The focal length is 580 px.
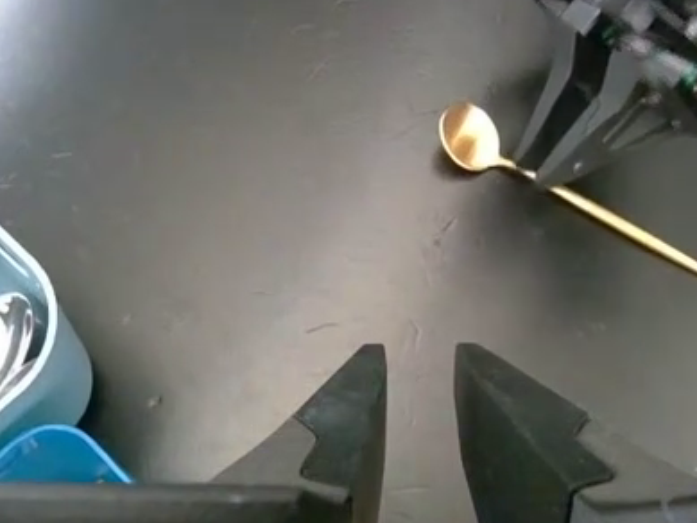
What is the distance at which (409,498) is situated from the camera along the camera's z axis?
9.95 inches

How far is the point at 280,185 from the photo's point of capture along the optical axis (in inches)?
12.73

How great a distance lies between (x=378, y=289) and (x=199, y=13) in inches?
8.92

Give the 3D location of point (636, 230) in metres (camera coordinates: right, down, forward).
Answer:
(0.161, -0.017, 0.318)

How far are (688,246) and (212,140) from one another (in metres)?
0.275

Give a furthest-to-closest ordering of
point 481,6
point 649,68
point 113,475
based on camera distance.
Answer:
point 481,6 > point 649,68 > point 113,475

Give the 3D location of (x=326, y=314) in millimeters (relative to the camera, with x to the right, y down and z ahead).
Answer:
(-11, 26, 290)

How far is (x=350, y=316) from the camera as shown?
290 mm

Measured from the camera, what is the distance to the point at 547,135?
31.0 centimetres

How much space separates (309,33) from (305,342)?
0.211 m

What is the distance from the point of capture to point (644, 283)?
12.02 inches

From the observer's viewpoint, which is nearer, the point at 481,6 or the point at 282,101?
the point at 282,101

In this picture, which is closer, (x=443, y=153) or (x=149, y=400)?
(x=149, y=400)

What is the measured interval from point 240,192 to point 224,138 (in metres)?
0.039

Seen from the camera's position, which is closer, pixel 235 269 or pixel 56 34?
pixel 235 269

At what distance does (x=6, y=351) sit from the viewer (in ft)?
0.817

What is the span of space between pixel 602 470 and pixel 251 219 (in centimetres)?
26.9

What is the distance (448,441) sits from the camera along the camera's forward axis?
265mm

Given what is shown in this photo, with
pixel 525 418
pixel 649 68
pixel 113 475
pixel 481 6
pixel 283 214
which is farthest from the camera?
pixel 481 6

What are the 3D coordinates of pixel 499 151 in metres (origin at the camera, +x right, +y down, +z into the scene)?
(0.089, -0.065, 0.340)

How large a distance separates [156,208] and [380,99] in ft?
0.484

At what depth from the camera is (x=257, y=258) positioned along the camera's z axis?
303 mm

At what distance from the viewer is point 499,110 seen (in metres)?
0.355
